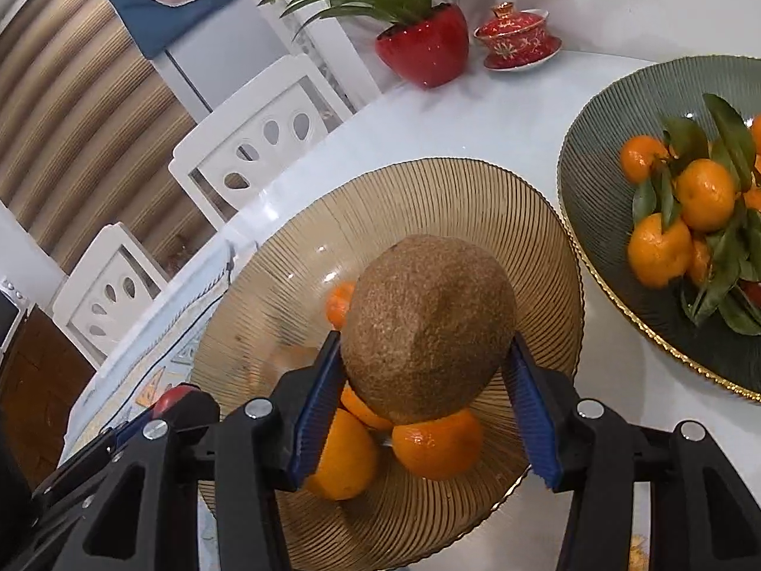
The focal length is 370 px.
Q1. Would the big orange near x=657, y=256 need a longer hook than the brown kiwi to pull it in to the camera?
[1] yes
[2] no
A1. [1] yes

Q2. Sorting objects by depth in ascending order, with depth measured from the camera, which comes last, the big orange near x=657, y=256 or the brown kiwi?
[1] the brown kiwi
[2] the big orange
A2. [2] the big orange

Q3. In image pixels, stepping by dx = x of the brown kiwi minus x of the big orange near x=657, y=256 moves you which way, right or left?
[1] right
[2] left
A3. [2] left

